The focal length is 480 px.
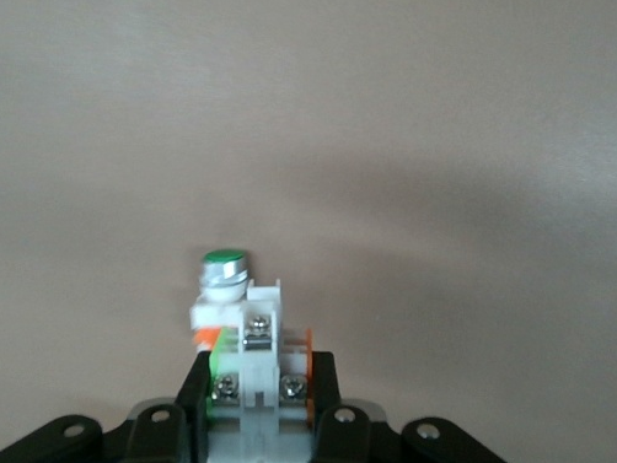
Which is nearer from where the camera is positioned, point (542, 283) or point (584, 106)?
point (584, 106)

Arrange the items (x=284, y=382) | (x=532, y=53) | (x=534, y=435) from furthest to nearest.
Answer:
(x=534, y=435) → (x=532, y=53) → (x=284, y=382)

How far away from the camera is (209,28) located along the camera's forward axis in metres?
0.280

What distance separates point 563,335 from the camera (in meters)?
0.319

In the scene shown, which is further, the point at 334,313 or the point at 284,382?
the point at 334,313

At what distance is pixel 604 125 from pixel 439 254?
12.5 centimetres

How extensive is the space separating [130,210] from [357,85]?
0.538 ft

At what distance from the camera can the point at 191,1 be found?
0.909 ft

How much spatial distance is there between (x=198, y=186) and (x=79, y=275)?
0.103 m

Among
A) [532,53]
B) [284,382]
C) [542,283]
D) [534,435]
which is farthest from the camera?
[534,435]

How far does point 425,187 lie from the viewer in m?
0.299

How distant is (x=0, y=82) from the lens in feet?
0.946

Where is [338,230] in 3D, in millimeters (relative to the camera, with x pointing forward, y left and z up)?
(306, -19, 1)

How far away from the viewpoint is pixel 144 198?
30.3 centimetres

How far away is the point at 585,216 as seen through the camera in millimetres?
302

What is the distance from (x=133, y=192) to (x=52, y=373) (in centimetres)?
14.6

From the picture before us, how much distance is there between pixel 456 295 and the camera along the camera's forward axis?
31.4 centimetres

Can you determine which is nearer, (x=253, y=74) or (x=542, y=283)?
(x=253, y=74)

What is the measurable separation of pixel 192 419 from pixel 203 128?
206mm

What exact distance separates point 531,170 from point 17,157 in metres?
0.326

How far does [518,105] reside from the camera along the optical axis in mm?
288

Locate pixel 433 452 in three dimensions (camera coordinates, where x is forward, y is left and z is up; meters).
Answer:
(0.105, -0.027, -0.048)

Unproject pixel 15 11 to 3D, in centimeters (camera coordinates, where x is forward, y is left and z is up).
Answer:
(27.9, 17.9, 13.4)
